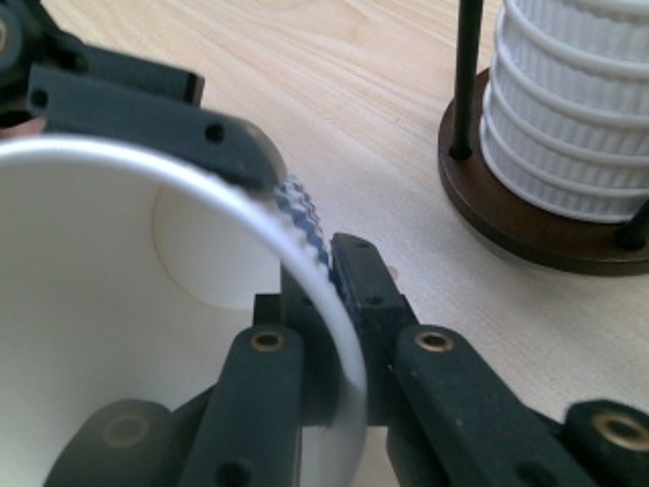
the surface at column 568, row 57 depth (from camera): 4.5 in.
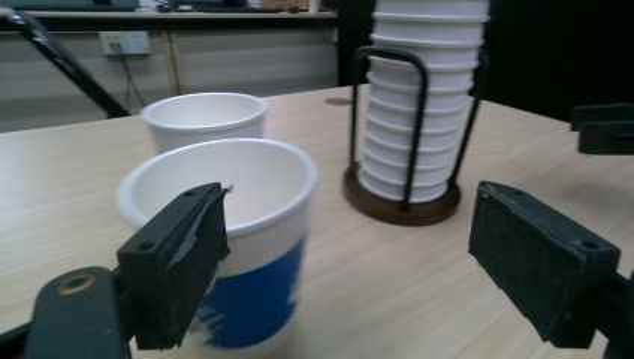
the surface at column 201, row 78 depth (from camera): 62.3 in.
